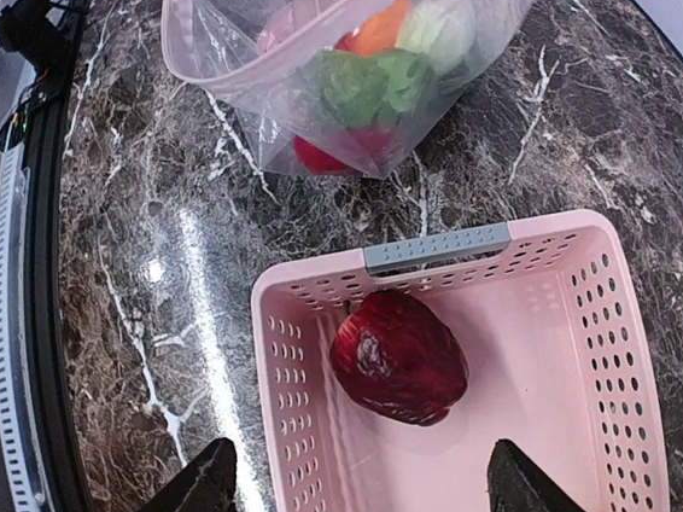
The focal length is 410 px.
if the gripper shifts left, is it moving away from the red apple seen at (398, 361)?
Yes.

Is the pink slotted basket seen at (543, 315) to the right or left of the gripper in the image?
Right.

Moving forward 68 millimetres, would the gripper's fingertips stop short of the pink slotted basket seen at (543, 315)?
Yes.

